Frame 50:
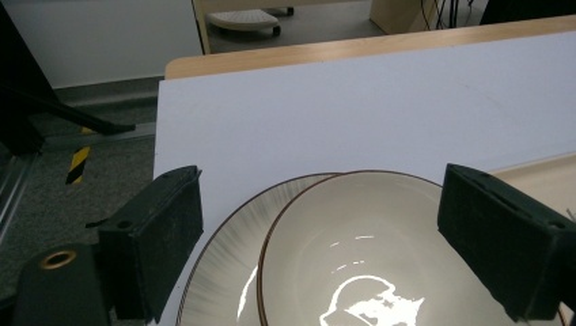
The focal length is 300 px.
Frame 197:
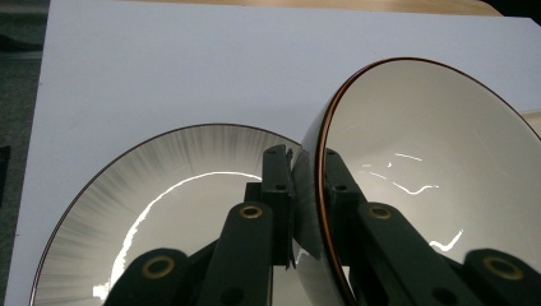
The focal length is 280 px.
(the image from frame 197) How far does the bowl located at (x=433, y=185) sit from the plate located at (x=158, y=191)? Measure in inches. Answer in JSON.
{"answer_in": 6.4}
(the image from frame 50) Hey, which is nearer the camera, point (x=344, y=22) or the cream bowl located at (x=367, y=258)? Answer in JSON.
{"answer": "cream bowl located at (x=367, y=258)"}
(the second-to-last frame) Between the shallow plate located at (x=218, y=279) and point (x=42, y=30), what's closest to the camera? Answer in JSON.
{"answer": "shallow plate located at (x=218, y=279)"}
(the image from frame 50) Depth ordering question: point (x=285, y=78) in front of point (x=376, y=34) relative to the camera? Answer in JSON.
{"answer": true}
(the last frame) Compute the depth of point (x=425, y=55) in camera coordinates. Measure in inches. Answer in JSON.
{"answer_in": 14.9}
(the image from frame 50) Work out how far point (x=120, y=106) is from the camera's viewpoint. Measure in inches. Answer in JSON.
{"answer_in": 51.6}
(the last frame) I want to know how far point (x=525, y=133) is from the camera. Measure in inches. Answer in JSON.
{"answer_in": 3.9}
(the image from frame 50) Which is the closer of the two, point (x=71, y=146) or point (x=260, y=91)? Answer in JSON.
{"answer": "point (x=260, y=91)"}
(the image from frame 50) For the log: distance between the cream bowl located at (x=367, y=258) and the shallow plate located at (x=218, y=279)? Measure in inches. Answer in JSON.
{"answer_in": 3.7}
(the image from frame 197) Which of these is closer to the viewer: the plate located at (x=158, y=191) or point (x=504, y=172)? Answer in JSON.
{"answer": "point (x=504, y=172)"}
